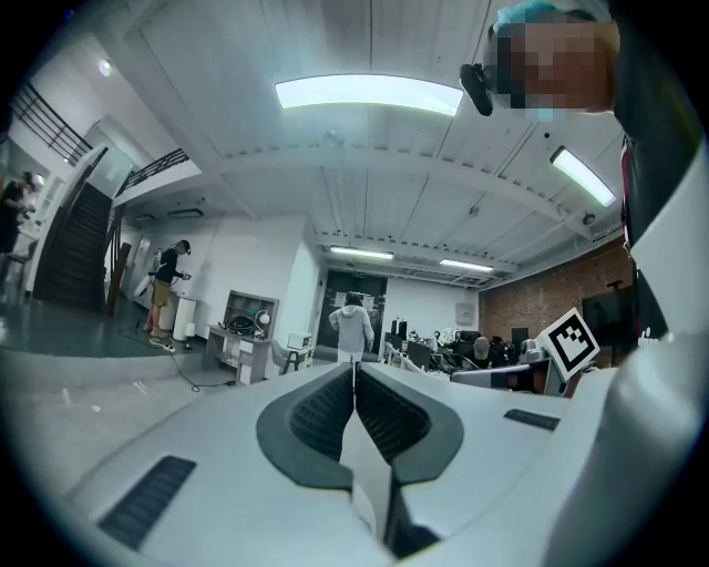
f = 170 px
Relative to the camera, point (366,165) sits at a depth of 5.5 ft.
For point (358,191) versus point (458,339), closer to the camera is point (358,191).
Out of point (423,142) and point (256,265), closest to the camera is point (423,142).
